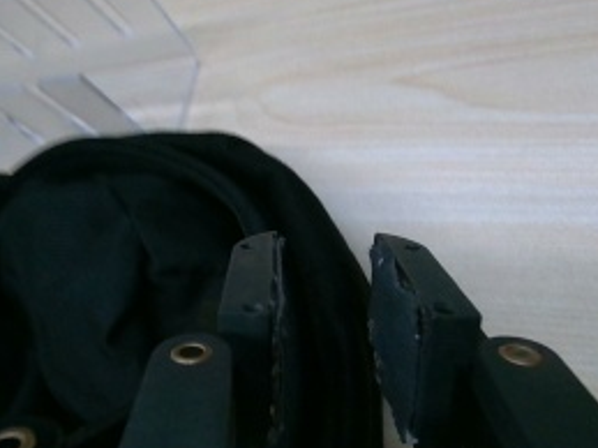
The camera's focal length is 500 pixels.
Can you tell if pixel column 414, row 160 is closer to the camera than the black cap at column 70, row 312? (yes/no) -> no
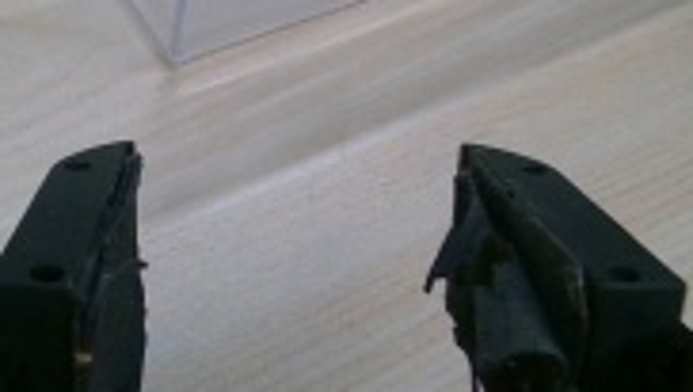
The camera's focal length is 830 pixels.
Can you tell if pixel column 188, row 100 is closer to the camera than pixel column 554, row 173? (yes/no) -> no
